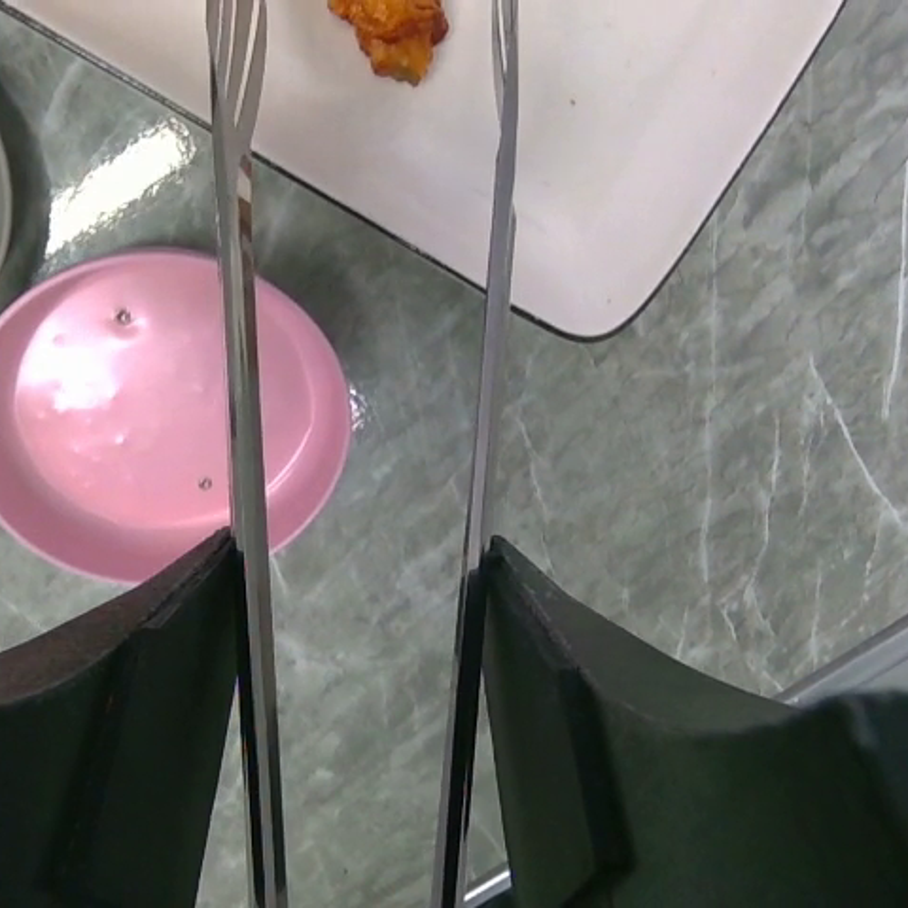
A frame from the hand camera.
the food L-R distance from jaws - 0.7 cm to the right
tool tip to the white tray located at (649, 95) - 17.8 cm
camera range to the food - 19.7 cm
